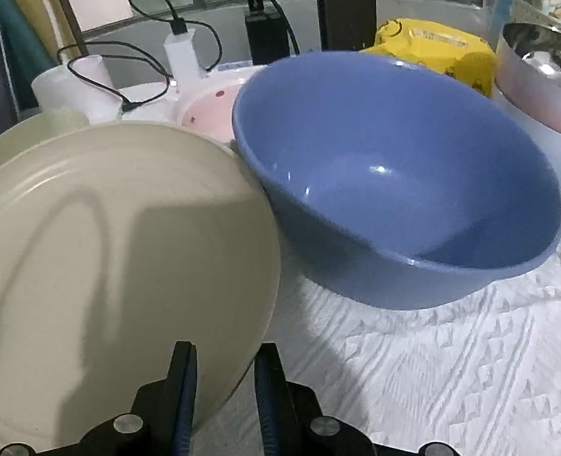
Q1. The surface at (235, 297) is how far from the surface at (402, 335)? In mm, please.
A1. 98 mm

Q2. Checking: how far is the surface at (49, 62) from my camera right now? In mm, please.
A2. 382 mm

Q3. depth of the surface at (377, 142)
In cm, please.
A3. 23.8 cm

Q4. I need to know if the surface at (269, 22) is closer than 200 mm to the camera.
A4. no

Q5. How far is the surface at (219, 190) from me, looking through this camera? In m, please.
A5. 0.173 m

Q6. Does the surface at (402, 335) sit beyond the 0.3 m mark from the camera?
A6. no

